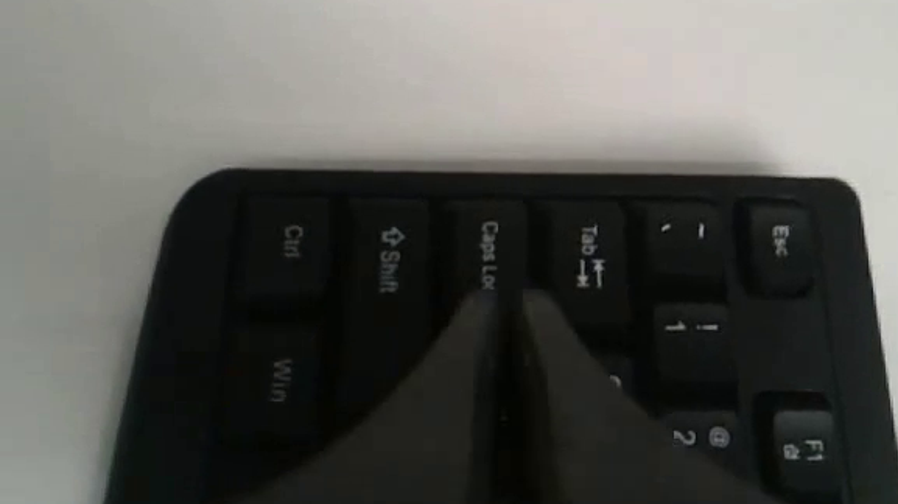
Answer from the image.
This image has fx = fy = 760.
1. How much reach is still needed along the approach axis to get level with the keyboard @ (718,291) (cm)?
Approximately 2.9 cm.
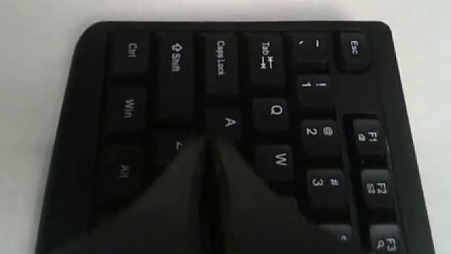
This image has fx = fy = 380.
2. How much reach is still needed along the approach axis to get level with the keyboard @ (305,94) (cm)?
Approximately 4.1 cm.
